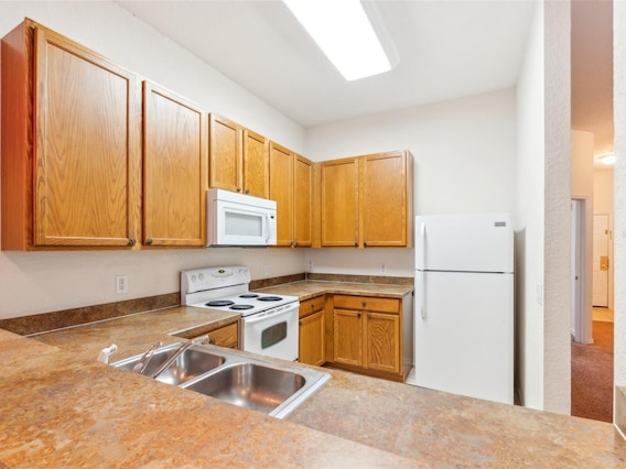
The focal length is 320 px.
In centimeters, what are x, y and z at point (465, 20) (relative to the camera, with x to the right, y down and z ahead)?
(103, -145, 219)

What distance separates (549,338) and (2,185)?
8.97 feet

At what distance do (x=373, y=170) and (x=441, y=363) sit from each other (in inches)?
77.2

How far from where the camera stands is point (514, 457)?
2.08ft

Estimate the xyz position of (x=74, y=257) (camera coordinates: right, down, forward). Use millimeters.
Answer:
(-1339, 126, 1786)

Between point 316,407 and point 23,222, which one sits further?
point 23,222

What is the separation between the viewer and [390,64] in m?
2.46

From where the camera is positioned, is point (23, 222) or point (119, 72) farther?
point (119, 72)

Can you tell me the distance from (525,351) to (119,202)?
9.23 feet

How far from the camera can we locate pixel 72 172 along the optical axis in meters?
1.50

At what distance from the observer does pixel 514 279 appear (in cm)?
274

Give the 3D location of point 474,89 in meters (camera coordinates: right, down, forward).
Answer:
(1.58, -1.42, 3.17)

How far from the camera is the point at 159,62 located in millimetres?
2299

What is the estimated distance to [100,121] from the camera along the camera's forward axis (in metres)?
1.62

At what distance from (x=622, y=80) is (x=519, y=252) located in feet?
7.52

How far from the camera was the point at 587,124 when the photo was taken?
4.19 metres

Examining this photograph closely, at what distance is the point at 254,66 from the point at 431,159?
2.03m

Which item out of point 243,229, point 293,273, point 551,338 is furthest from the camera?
point 293,273

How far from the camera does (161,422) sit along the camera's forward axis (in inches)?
23.6

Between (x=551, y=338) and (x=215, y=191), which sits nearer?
(x=551, y=338)

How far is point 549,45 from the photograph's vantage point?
5.43ft

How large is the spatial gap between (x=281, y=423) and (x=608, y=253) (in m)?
8.19

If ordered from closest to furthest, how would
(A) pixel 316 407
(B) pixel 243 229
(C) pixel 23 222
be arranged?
(A) pixel 316 407, (C) pixel 23 222, (B) pixel 243 229
